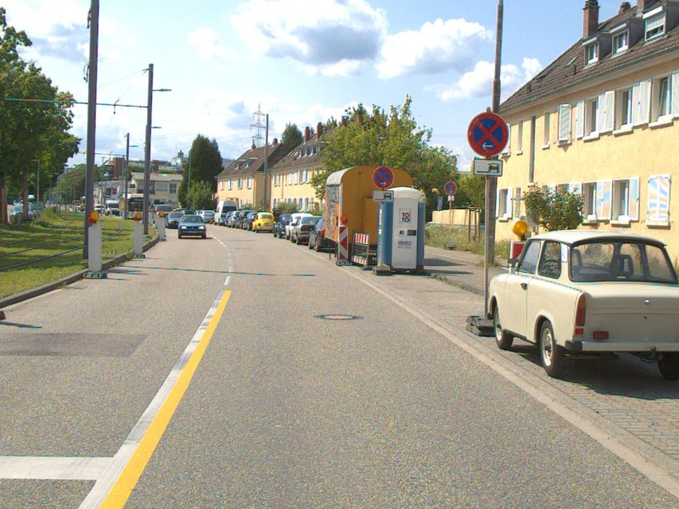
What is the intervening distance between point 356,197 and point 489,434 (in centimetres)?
2308

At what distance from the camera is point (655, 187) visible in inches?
1097

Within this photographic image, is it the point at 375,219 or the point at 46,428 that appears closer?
the point at 46,428

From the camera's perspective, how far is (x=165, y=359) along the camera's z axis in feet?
32.6

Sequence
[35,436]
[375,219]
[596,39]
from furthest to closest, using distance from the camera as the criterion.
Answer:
[596,39] > [375,219] > [35,436]

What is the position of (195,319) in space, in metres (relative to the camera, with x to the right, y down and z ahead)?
(-2.18, 0.94, 13.80)

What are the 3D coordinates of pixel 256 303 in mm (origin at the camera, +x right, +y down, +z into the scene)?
(-1484, 831, 16346)

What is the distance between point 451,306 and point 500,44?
1413cm

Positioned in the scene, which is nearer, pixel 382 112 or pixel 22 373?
pixel 22 373

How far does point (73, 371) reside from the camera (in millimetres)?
9059

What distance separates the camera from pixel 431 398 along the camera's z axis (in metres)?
8.00

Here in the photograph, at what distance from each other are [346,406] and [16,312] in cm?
832

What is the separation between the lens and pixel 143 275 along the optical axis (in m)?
23.3

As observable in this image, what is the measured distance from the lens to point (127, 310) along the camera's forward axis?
1478 centimetres

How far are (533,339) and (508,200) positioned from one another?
109 feet

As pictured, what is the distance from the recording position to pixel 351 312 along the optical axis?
15194 millimetres

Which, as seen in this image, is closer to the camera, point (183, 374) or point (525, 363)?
point (183, 374)

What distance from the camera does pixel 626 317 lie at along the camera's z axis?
8.53 meters

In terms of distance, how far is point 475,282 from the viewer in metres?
21.1

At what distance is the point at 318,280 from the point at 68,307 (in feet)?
27.5

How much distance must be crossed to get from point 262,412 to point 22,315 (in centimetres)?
767

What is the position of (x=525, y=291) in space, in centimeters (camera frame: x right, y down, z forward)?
(203, 38, 1000)

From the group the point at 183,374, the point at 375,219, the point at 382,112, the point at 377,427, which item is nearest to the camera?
the point at 377,427
